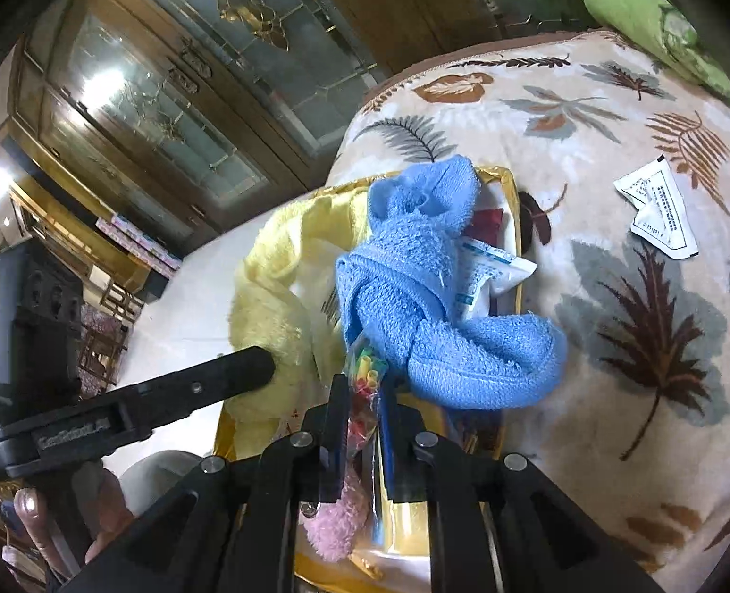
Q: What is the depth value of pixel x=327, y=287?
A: ~6.2 in
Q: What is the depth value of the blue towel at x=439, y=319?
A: ~4.7 in
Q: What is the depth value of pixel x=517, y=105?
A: ~10.1 in
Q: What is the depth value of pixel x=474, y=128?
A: ~10.5 in
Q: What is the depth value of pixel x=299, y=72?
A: ~33.2 in
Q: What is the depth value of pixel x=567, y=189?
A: ~7.3 in
